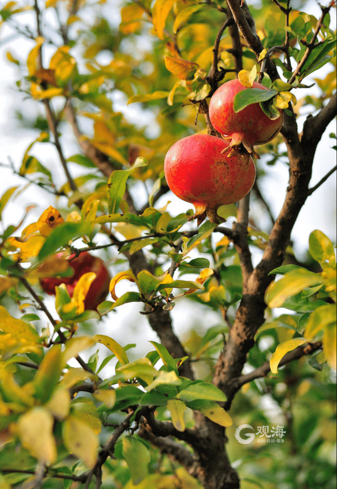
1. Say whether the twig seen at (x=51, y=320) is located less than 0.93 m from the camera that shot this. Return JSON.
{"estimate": true}
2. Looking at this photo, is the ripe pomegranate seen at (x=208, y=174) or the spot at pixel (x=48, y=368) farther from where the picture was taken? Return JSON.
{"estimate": "ripe pomegranate seen at (x=208, y=174)"}
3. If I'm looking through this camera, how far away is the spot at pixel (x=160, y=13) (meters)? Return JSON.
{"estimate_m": 0.733}
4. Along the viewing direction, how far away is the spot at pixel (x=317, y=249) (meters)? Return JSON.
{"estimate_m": 0.549}
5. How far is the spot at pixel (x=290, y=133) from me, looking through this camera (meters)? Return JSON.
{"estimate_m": 0.604}
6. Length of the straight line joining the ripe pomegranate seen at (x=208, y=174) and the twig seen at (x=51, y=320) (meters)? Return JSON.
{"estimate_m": 0.193}
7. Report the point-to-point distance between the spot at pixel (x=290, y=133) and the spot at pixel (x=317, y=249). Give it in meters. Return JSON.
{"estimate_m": 0.129}
